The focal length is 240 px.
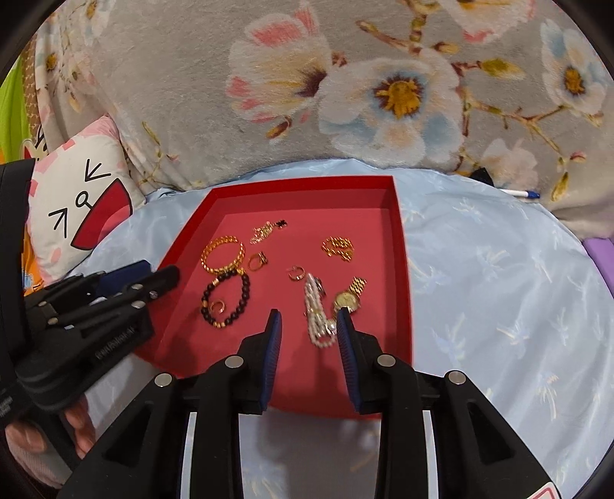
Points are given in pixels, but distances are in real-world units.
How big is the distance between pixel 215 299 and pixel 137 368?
0.416 feet

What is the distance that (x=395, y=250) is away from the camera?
224mm

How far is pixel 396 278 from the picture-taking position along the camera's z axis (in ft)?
0.713

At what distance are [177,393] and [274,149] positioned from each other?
0.401m

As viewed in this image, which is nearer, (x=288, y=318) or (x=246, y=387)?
(x=246, y=387)

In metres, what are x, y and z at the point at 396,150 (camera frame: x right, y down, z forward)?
(0.140, -0.172, 0.332)

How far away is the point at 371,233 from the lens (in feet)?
0.860

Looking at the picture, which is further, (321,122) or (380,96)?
(321,122)

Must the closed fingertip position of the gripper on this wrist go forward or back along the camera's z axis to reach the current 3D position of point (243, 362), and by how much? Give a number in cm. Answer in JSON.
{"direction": "back", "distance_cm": 5.3}

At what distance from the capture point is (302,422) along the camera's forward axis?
0.488ft

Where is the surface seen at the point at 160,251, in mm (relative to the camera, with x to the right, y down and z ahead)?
(-237, -10, 327)

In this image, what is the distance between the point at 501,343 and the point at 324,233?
0.230 metres

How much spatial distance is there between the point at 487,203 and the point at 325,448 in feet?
1.120

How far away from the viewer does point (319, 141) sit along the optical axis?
35.7 cm

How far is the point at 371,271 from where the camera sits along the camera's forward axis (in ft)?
0.754

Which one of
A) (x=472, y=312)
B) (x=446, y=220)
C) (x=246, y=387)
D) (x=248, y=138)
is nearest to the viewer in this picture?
(x=246, y=387)

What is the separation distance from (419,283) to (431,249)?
0.047 meters

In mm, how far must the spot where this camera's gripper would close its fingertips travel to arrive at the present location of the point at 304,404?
84

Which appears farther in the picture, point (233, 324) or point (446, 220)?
point (446, 220)

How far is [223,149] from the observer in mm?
401

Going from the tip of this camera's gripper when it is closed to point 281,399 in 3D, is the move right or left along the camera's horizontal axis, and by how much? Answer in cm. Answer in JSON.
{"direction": "left", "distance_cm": 2.3}

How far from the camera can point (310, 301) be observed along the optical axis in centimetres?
20.7

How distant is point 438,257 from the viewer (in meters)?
0.236

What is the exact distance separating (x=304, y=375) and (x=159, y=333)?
16.4cm

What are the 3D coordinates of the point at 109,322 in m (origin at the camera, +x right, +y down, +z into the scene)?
(-0.092, 0.030, 0.078)

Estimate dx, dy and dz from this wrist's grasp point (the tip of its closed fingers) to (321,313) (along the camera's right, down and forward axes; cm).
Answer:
(0.9, 1.1, 6.9)

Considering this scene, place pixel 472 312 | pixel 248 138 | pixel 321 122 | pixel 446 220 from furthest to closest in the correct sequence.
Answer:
pixel 248 138, pixel 321 122, pixel 446 220, pixel 472 312
